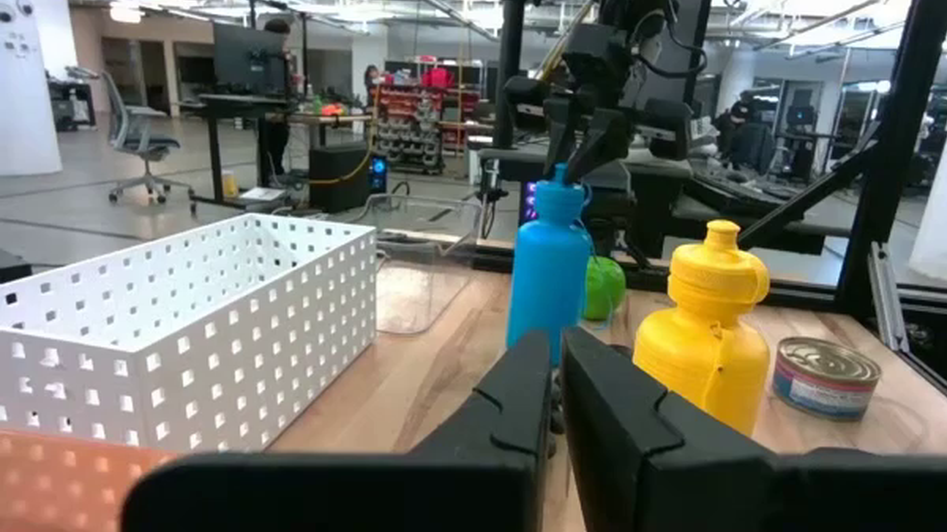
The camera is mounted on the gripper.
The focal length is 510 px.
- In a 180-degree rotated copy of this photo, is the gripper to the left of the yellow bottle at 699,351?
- no
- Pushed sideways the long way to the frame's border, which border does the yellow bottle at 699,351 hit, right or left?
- left
